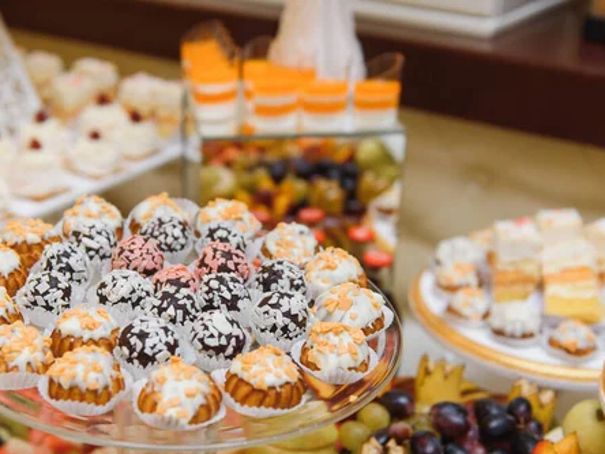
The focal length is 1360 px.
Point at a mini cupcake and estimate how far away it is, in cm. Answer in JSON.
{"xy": [179, 397], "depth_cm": 74.1}
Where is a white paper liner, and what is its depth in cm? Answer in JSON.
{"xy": [82, 405], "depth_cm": 75.2}
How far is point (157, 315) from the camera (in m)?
0.812
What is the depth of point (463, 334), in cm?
113.3
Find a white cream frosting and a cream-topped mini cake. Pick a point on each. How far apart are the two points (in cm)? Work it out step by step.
White cream frosting: pixel (86, 323), depth ≈ 79.2 cm
Cream-topped mini cake: pixel (12, 351), depth ≈ 76.7 cm
Difference across the image ≈ 4.1 cm
Depth difference = 79.2 − 76.7 = 2.5 cm
Straight-line distance = √(difference across the image² + depth difference²) = √(4.1² + 2.5²) = 4.8 cm
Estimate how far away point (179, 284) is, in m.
0.829
